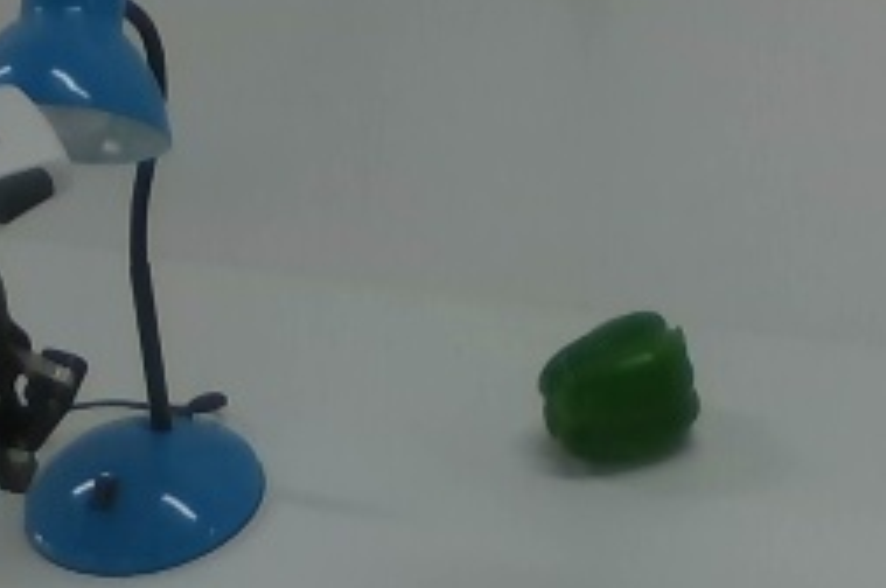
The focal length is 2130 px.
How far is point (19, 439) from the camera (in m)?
1.040
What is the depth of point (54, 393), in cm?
100.2
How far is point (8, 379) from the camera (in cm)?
100.1
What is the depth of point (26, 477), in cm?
107.9
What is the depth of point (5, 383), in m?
1.005
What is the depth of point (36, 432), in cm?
103.0
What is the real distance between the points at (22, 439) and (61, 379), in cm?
5.1
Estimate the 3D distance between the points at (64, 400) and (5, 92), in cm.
14.7
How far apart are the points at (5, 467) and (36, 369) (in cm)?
8.6
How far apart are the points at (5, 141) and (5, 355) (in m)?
0.109
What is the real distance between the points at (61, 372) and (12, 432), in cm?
5.8
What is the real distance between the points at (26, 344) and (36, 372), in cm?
1.4
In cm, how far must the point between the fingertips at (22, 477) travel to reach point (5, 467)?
2.7
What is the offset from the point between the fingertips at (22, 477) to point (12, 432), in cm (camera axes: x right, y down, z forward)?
0.2, -2.5, -4.7
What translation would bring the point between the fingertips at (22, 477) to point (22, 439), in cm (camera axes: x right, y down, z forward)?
0.8, -2.1, -5.5
